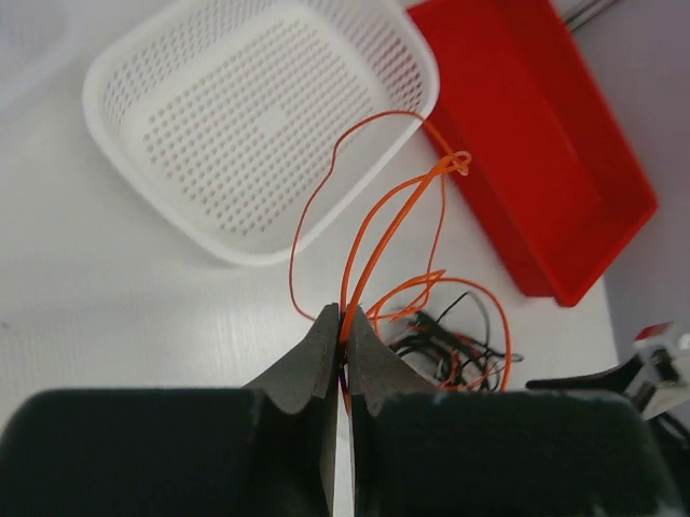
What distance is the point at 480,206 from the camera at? It's roughly 580 mm from the lens.
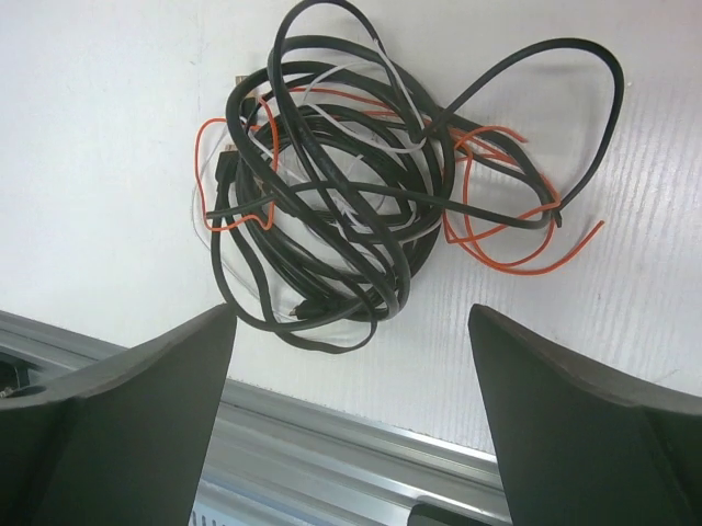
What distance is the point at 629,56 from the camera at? It's roughly 189 mm from the lens.
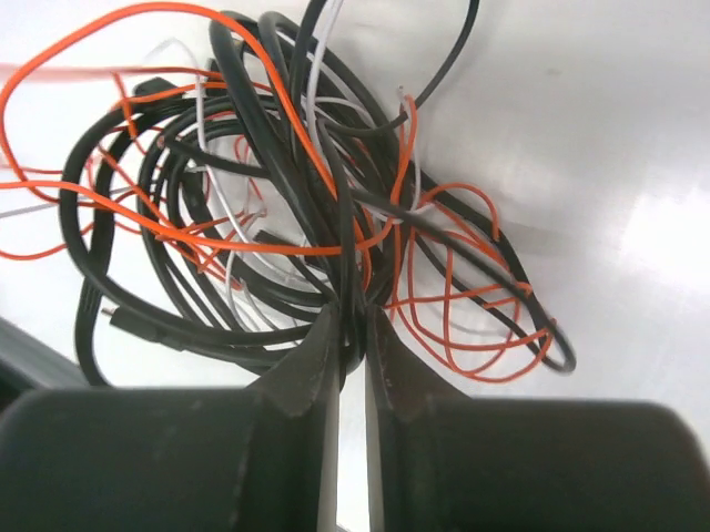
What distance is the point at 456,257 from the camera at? It's roughly 196 mm from the lens.
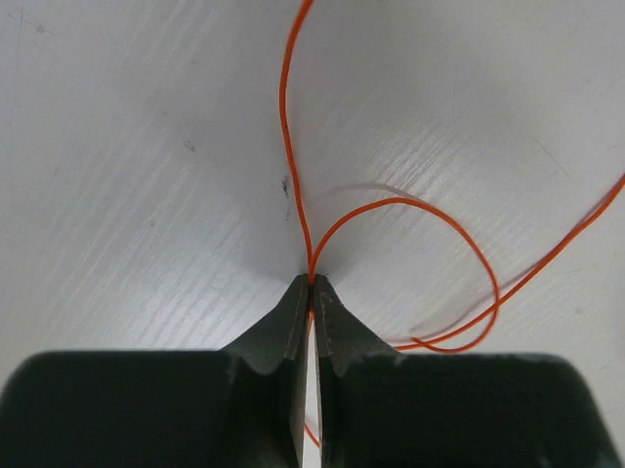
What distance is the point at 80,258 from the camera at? It's roughly 144 mm from the lens.
